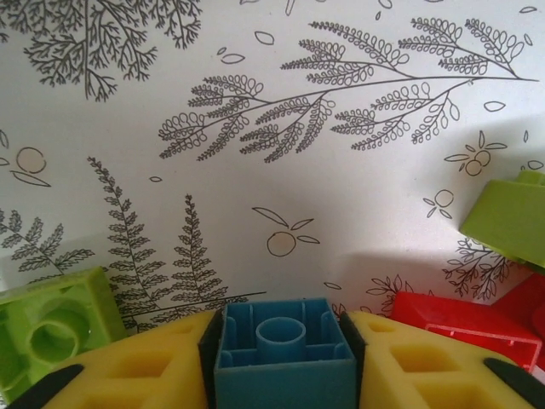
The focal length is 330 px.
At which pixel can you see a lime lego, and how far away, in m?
(50, 329), 0.091 m

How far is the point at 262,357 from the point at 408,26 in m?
0.098

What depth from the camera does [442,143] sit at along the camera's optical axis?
99mm

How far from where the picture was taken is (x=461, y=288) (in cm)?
10.8

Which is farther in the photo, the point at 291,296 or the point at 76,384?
the point at 291,296

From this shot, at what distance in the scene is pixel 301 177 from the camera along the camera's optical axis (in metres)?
0.097

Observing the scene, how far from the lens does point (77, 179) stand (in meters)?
0.092

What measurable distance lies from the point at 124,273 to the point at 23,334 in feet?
0.100

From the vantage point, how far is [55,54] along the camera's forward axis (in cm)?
8.6

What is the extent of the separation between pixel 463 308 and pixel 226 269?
7.5 cm

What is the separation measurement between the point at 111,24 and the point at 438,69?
91 millimetres

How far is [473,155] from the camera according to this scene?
0.330 ft

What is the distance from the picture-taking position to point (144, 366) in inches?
2.81

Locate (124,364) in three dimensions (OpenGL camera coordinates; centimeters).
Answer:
(-3.1, -3.3, -6.8)

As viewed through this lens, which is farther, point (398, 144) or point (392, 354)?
point (398, 144)

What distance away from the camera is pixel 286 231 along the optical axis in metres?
0.100

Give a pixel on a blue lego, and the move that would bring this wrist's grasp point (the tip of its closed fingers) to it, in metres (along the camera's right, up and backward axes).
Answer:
(283, 358), offset (0.000, -0.004, 0.011)

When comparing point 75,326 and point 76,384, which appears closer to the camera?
point 76,384

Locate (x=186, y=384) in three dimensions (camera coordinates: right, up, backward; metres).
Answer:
(-0.017, -0.034, -0.062)
